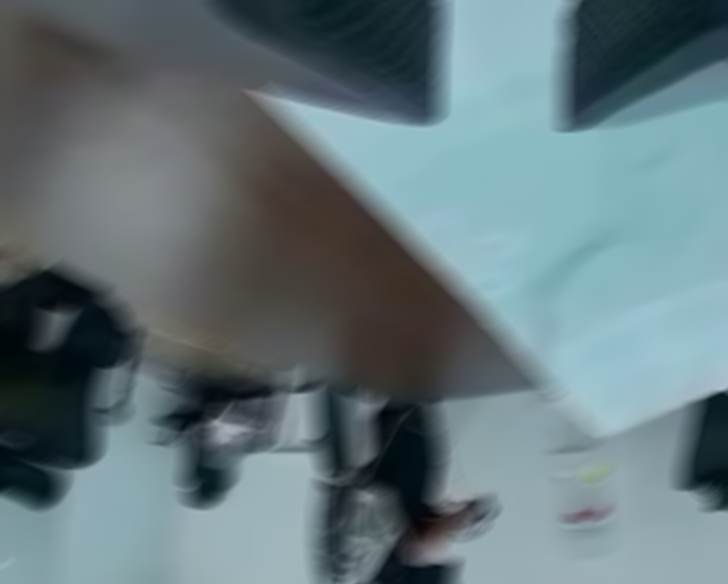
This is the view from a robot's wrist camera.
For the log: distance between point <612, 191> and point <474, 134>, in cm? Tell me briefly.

Somewhere around 10.4cm.

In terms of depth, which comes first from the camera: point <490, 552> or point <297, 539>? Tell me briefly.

Should be point <490, 552>.

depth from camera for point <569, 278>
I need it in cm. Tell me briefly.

Its depth is about 31.9cm.

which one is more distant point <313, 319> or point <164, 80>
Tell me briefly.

Point <313, 319> is deeper.

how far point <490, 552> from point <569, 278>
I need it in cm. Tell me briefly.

Looks like 240.4cm.

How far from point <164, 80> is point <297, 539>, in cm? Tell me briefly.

Roughly 348.4cm.

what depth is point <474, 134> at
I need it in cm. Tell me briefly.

Its depth is about 22.5cm.

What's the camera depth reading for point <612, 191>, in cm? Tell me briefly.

Depth: 23.6cm.

